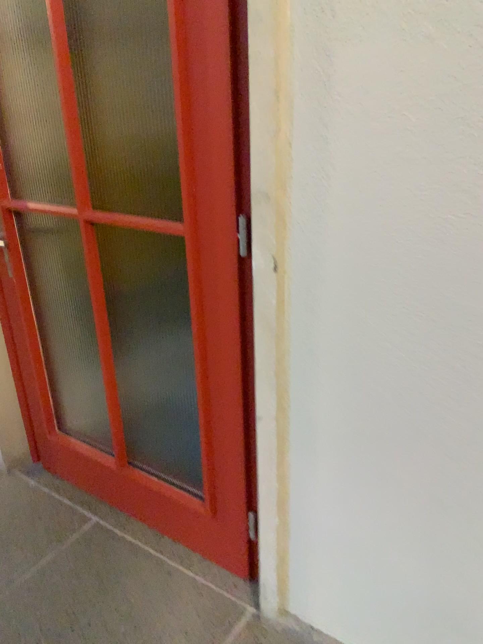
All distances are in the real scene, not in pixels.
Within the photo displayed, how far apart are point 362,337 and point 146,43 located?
2515mm

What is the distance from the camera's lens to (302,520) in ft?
4.40

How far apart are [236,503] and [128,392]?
1.05 m

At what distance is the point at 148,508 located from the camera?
6.08 feet

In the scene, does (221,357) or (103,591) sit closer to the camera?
(221,357)

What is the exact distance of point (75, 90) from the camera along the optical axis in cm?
144

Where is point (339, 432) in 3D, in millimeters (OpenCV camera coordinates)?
(219, 260, 1180)

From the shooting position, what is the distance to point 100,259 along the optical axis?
2957mm

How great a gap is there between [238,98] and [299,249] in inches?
13.8

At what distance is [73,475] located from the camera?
6.90 ft

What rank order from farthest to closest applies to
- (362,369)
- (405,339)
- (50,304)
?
(50,304)
(362,369)
(405,339)

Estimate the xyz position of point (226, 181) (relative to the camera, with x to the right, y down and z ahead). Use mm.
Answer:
(-31, -300, 1197)

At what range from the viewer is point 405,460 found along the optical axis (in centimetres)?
110

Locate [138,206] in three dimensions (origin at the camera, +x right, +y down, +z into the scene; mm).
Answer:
(-593, -631, 3100)

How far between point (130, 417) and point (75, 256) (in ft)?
2.55

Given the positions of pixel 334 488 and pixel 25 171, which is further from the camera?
pixel 25 171

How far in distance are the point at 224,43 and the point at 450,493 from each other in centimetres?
101

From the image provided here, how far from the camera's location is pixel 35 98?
183 centimetres

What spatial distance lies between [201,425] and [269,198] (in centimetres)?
74

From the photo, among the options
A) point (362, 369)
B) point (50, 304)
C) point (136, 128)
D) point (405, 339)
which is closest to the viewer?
point (405, 339)

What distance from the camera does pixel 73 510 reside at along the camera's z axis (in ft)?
6.51

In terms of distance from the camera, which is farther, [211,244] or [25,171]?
[25,171]

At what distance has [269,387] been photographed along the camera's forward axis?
1209 millimetres
